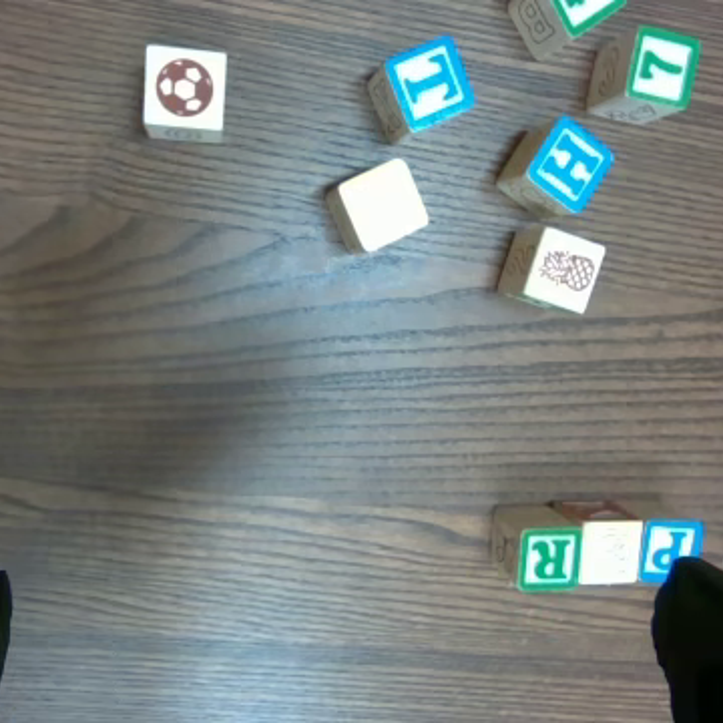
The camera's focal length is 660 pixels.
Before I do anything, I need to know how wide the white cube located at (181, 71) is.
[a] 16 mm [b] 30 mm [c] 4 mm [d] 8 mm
b
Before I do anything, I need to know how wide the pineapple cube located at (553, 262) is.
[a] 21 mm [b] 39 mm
b
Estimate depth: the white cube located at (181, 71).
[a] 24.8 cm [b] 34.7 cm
a
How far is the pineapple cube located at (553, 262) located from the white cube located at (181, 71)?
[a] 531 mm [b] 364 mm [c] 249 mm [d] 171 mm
d
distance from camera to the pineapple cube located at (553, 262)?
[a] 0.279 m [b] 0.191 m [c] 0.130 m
a
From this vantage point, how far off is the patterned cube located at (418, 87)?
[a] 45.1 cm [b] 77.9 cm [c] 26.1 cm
c
